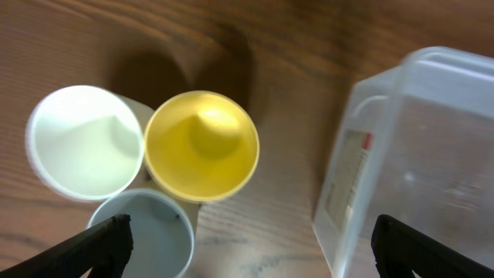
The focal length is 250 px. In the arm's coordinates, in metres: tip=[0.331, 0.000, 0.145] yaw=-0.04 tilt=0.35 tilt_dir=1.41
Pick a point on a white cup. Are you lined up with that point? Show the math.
White cup: at (86, 123)
Spot straight below the gripper: (242, 178)
Error right in the image ≈ -0.123 m
Error up in the image ≈ 0.035 m
Image right, in the arm's axes = (cos(yaw), sin(yaw)) = (cos(-0.04), sin(-0.04)) = (0.999, -0.040)
Image up, in the arm's axes = (-sin(yaw), cos(yaw)) = (0.040, 0.999)
Move = error right × image right + error up × image up = -0.123 × (0.999, -0.040) + 0.035 × (0.040, 0.999) = (-0.121, 0.040) m
Goal = tip + move = (0.331, 0.000) + (-0.121, 0.040) = (0.210, 0.040) m
Distance to move = √((-0.121)² + 0.040²) = 0.127 m
Lined up (within 0.02 m)? 0.127 ≥ 0.02, so no
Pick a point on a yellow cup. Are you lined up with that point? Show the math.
Yellow cup: at (201, 139)
Spot straight below the gripper: (242, 178)
Error right in the image ≈ -0.038 m
Error up in the image ≈ 0.020 m
Image right, in the arm's axes = (cos(yaw), sin(yaw)) = (cos(-0.04), sin(-0.04)) = (0.999, -0.040)
Image up, in the arm's axes = (-sin(yaw), cos(yaw)) = (0.040, 0.999)
Move = error right × image right + error up × image up = -0.038 × (0.999, -0.040) + 0.020 × (0.040, 0.999) = (-0.037, 0.022) m
Goal = tip + move = (0.331, 0.000) + (-0.037, 0.022) = (0.294, 0.022) m
Distance to move = √((-0.037)² + 0.022²) = 0.043 m
Lined up (within 0.02 m)? 0.043 ≥ 0.02, so no
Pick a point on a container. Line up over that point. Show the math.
Container: at (411, 168)
Spot straight below the gripper: (242, 178)
Error right in the image ≈ 0.176 m
Error up in the image ≈ -0.009 m (measured in the arm's xy plane; from this camera angle, the point appears above the landing spot)
Image right, in the arm's axes = (cos(yaw), sin(yaw)) = (cos(-0.04), sin(-0.04)) = (0.999, -0.040)
Image up, in the arm's axes = (-sin(yaw), cos(yaw)) = (0.040, 0.999)
Move = error right × image right + error up × image up = 0.176 × (0.999, -0.040) + (-0.009) × (0.040, 0.999) = (0.175, -0.016) m
Goal = tip + move = (0.331, 0.000) + (0.175, -0.016) = (0.506, -0.016) m
Distance to move = √(0.175² + (-0.016)²) = 0.176 m
Lined up before moving (within 0.02 m)? 0.176 ≥ 0.02, so no
